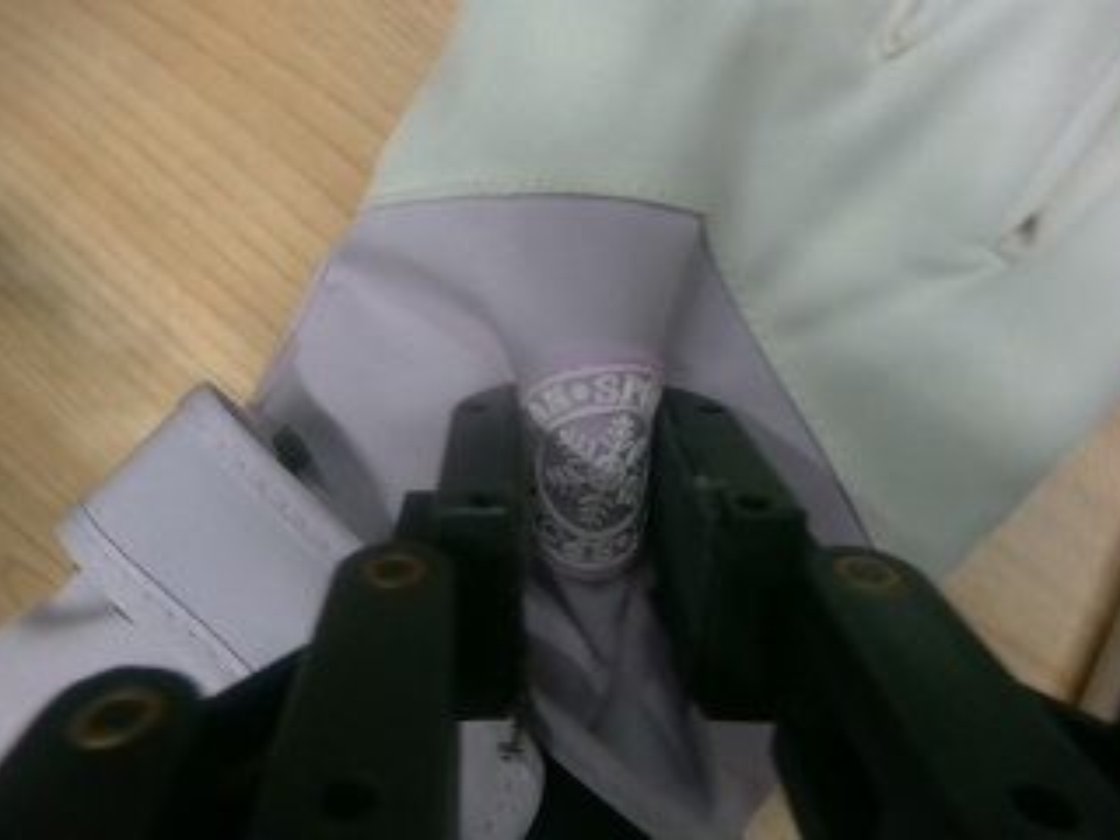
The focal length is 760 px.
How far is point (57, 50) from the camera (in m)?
0.181
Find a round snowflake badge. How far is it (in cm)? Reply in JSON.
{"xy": [593, 474], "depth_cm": 9.5}
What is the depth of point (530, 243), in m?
0.097
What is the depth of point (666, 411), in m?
0.098
